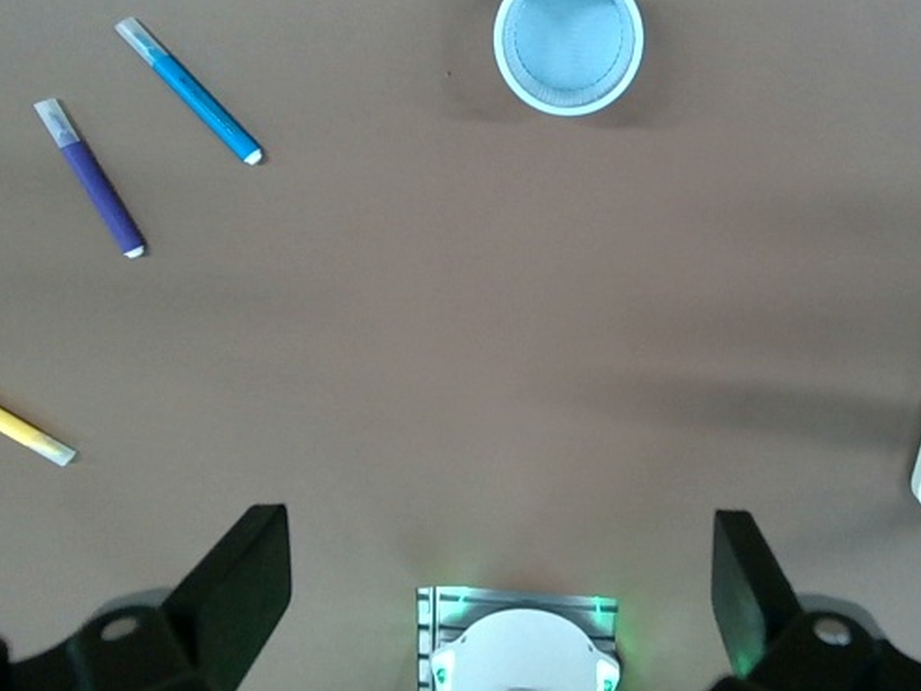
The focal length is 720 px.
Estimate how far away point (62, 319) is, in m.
0.613
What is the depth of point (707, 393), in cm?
62.1
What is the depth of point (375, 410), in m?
0.635
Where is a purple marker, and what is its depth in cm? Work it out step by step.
Position in the image: (81, 161)
Edges: (45, 101), (139, 254)
Size in the image = sqrt((139 - 45)**2 + (254 - 101)**2) = 180 px
True size ~ 13.2 cm
Distance = focal length * true size / size in the image = 720 * 13.2 / 180 = 52.8 cm
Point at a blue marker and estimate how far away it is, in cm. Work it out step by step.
Position in the image: (135, 34)
Edges: (121, 22), (259, 161)
Size in the image = sqrt((259 - 121)**2 + (161 - 22)**2) = 196 px
True size ~ 13.8 cm
Distance = focal length * true size / size in the image = 720 * 13.8 / 196 = 50.7 cm
